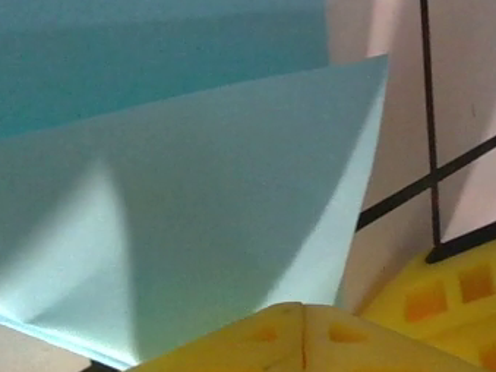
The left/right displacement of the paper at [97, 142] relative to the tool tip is 3 cm left.
